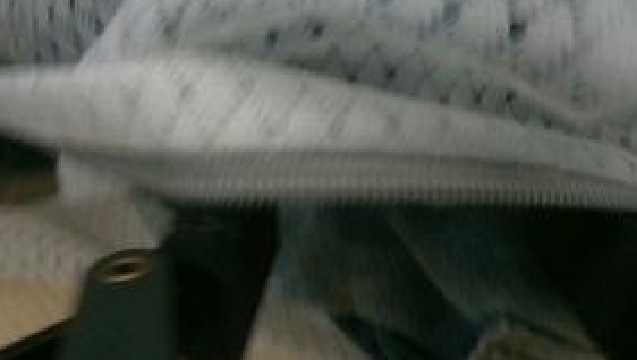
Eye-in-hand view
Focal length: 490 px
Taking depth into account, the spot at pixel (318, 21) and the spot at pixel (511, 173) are 32mm apart.
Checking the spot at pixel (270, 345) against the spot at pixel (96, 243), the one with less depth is the spot at pixel (270, 345).
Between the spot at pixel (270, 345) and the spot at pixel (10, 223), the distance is 108mm.
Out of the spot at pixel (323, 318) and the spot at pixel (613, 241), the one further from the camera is the spot at pixel (323, 318).
